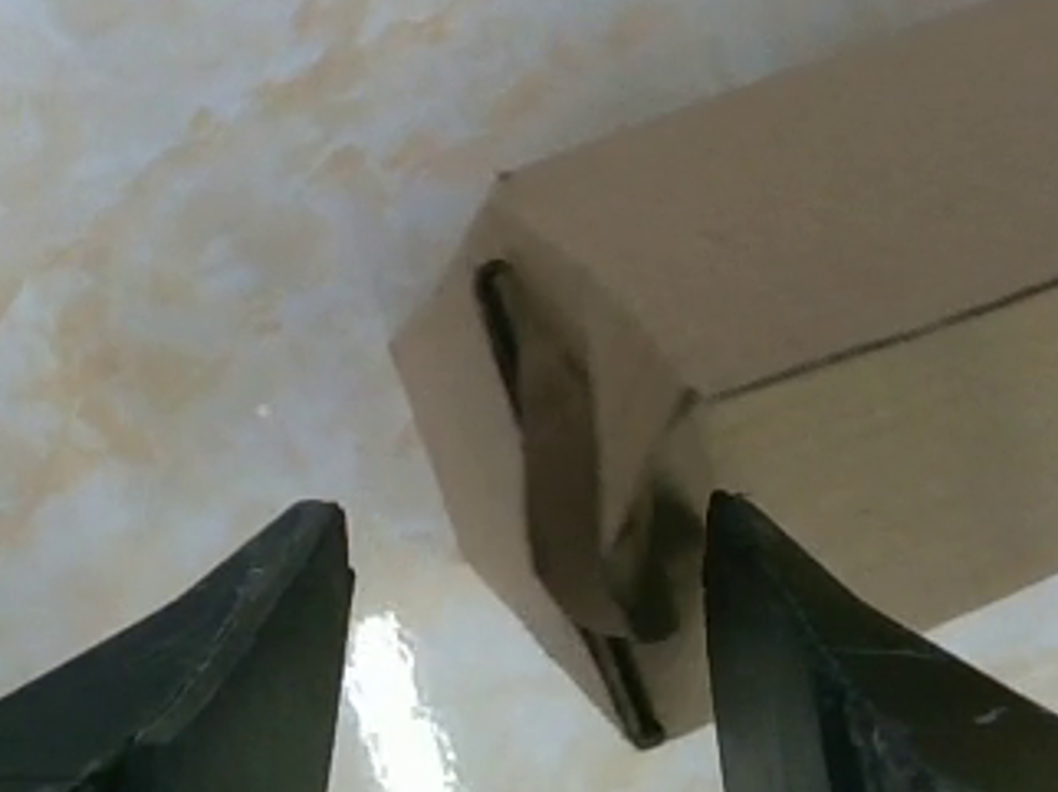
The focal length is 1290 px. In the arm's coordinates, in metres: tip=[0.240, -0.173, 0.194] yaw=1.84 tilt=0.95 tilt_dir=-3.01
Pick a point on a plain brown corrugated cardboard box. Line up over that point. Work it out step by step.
Plain brown corrugated cardboard box: pixel (990, 290)
Where the gripper would land: (401, 490)
Offset right in the picture ~ 0.050 m
Offset up in the picture ~ 0.027 m
Picture right, in the arm's axes = (cos(yaw), sin(yaw)) = (cos(1.84), sin(1.84)) = (-0.266, 0.964)
Picture up, in the arm's axes = (-sin(yaw), cos(yaw)) = (-0.964, -0.266)
Move = offset right * picture right + offset up * picture up = 0.050 * (-0.266, 0.964) + 0.027 * (-0.964, -0.266) = (-0.039, 0.041) m
Goal = tip + move = (0.240, -0.173) + (-0.039, 0.041) = (0.201, -0.132) m
Length of the move = sqrt((-0.039)**2 + 0.041**2) = 0.057 m
Lined up to begin with (within 0.02 m)? 0.057 >= 0.02, so no
